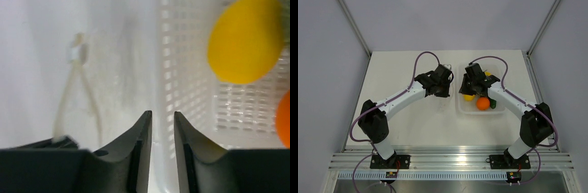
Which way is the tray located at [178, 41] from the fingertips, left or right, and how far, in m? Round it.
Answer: Right: 0.02 metres.
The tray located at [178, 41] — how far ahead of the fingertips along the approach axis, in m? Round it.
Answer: Approx. 0.13 metres.
